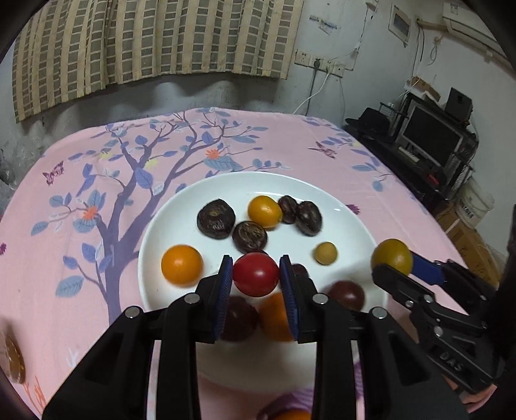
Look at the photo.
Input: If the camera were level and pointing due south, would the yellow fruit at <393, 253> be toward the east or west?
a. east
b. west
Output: b. west
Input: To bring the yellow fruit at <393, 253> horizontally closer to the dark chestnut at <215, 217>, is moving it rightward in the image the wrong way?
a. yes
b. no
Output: a. yes
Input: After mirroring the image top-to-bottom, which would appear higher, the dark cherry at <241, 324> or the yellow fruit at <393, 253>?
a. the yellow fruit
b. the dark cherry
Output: b. the dark cherry
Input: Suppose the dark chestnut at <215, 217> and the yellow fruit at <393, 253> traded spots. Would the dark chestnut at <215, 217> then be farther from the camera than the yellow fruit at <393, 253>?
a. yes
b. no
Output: b. no
